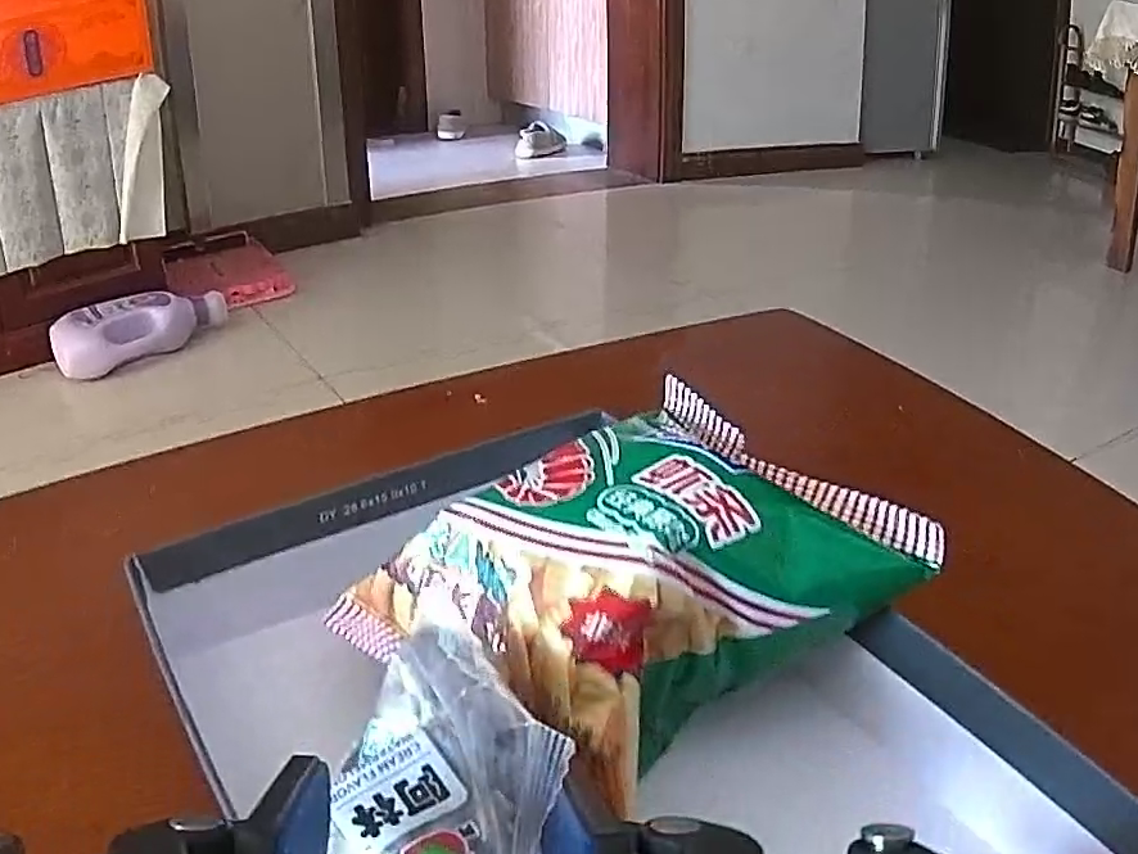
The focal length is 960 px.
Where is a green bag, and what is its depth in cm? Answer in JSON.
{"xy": [642, 570], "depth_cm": 20.0}
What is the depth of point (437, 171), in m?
2.685
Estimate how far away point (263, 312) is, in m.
1.768
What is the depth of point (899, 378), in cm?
44.0
